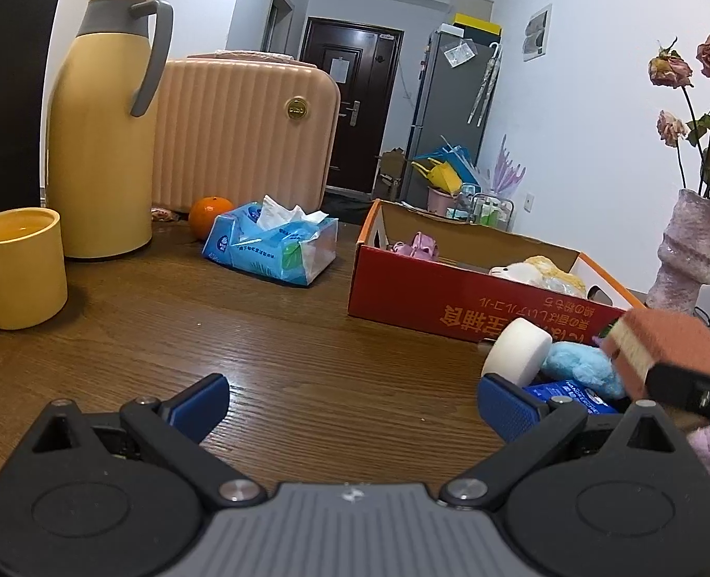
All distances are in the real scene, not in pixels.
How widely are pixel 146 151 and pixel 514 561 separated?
0.46 meters

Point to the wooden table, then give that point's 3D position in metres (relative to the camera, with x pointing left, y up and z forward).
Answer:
(251,350), at (0.080, -0.048, 0.292)

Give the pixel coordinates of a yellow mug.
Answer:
[19,270]

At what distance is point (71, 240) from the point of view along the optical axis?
34.3 cm

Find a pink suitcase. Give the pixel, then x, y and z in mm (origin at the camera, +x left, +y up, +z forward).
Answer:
(246, 130), at (146, 211, 478)

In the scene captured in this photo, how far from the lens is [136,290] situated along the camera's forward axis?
33.2 cm

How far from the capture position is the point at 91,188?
33.0 cm

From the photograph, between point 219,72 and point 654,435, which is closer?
point 654,435

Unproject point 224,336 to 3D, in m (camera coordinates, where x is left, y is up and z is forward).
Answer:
(0.106, -0.039, 0.301)

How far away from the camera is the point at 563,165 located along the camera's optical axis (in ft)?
4.95

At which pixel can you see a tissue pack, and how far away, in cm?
(273, 242), 40.3 cm

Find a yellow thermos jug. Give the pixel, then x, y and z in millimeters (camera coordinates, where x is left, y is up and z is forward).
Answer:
(102, 125), at (256, 164, 309)

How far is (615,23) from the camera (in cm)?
101.5

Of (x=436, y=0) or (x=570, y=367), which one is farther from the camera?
(x=436, y=0)

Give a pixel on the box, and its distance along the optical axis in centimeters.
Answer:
[461,309], 35.0 centimeters

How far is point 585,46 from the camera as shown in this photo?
50.13 inches

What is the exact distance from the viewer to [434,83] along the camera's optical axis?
2713mm

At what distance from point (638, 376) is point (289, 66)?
1.647 feet

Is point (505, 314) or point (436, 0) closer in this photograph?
point (505, 314)

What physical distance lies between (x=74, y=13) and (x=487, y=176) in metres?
3.71

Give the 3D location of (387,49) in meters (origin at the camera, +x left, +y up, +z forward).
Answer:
(-0.386, 2.867, 4.047)

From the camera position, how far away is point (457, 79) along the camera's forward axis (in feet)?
8.81

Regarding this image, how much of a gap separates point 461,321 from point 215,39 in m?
2.79
